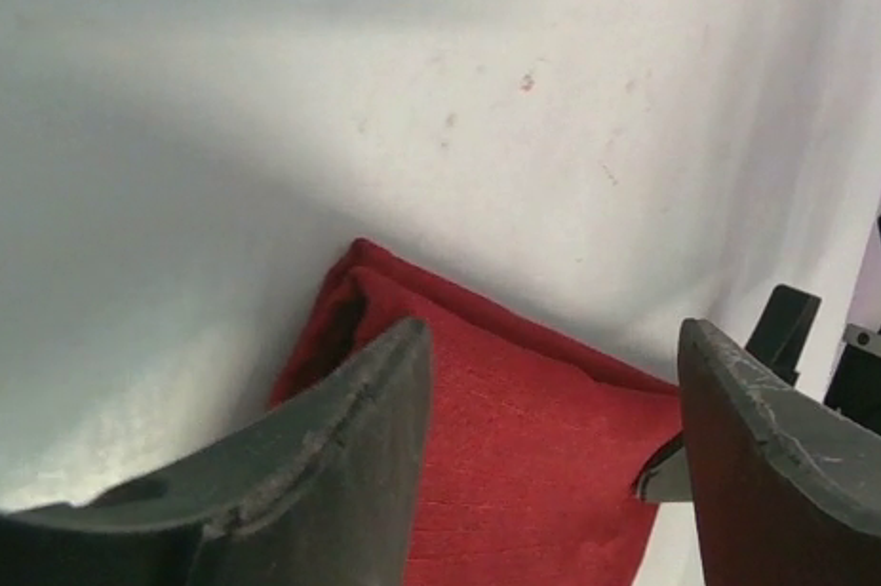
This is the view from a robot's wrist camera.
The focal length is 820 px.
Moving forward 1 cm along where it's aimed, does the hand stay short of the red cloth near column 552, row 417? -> Yes
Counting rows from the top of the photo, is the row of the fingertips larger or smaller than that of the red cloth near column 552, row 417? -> Smaller
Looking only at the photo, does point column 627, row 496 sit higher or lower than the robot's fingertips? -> Lower
